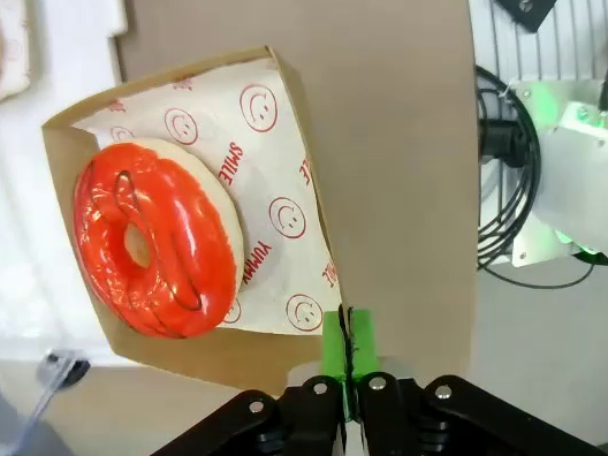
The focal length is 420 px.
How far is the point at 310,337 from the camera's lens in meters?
0.192

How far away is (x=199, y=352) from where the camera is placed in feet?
0.687

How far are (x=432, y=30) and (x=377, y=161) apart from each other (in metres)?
0.109

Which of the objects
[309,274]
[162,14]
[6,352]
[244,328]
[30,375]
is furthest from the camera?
[30,375]

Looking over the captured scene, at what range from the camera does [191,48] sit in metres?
0.273

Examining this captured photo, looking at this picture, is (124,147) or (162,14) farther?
(162,14)

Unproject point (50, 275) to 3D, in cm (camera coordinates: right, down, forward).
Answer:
(-23.3, 4.5, 33.4)

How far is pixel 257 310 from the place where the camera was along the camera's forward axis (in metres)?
0.193

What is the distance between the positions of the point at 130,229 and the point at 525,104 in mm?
437

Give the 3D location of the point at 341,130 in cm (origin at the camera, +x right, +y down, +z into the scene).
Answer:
(2.8, -7.2, 30.2)

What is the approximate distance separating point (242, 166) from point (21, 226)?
27.6 centimetres

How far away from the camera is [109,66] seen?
10.04 inches

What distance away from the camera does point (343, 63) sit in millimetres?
282

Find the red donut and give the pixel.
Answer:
(150,236)

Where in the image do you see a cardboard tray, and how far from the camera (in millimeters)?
[288,143], 151 millimeters

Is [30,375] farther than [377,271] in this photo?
Yes

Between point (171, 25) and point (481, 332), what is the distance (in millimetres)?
1328

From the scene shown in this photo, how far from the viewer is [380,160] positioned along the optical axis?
313mm

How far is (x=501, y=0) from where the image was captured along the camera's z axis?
376 millimetres
